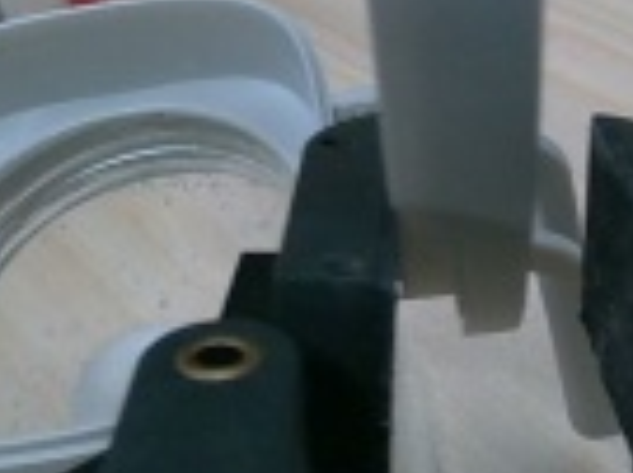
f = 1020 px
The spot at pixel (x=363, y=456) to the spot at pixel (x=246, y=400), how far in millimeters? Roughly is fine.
15
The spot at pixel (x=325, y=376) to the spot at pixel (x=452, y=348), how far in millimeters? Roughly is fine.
156
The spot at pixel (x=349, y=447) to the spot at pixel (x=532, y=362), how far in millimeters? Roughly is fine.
152
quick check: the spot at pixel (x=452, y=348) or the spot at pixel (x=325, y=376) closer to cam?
spot at pixel (x=325, y=376)
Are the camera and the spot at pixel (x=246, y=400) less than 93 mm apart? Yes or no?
Yes
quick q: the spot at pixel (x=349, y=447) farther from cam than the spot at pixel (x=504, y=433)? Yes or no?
No
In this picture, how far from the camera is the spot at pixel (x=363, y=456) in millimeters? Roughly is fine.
78
